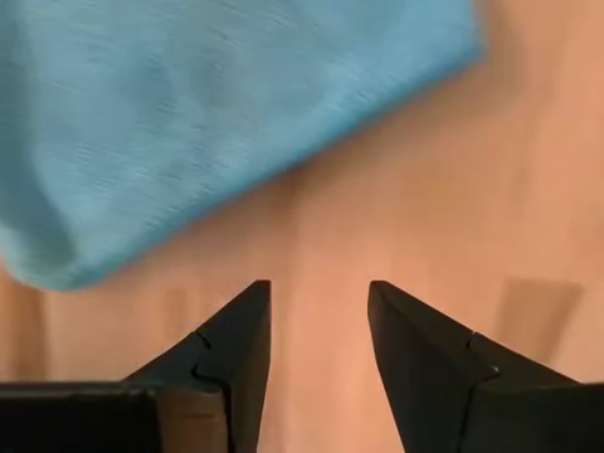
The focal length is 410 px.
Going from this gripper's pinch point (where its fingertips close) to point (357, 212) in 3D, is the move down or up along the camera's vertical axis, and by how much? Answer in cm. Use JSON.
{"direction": "up", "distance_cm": 2.5}

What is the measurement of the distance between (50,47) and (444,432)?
0.158 m

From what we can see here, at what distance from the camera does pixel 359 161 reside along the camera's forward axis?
145 mm

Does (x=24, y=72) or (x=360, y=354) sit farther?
(x=360, y=354)

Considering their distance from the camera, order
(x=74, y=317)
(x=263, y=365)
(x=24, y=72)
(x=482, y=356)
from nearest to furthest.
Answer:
(x=482, y=356) < (x=263, y=365) < (x=24, y=72) < (x=74, y=317)

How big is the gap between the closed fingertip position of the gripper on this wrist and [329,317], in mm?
54

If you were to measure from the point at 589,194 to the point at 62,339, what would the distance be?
0.692ft

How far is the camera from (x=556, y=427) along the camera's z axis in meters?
0.044

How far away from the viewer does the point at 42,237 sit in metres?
0.148

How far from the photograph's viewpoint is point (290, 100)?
0.455 feet

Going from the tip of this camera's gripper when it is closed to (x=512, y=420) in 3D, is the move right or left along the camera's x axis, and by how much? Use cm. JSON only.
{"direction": "right", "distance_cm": 2.0}

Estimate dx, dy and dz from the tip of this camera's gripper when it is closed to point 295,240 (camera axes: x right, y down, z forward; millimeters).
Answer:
(-9, -15, 43)

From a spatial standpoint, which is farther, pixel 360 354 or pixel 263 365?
pixel 360 354

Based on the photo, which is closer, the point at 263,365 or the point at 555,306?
the point at 263,365

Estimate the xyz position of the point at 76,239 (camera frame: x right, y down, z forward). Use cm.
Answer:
(-8.5, 0.5, 15.0)

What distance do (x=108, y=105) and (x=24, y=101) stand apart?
0.030 m

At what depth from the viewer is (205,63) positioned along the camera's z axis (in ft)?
0.445

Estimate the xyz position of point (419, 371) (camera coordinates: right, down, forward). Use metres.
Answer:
(0.022, 0.027, 0.076)

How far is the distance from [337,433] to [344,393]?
0.021 metres

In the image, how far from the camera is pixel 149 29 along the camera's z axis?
0.435 ft

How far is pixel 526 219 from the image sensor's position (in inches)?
5.98

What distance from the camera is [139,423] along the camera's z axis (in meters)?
0.034

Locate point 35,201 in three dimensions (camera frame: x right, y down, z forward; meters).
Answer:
(-0.098, -0.009, 0.146)

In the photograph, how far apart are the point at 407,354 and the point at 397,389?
11 millimetres

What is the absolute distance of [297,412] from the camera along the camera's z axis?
173 mm

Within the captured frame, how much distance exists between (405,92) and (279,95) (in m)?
0.042

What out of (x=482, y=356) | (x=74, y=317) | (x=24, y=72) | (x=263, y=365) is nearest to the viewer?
(x=482, y=356)
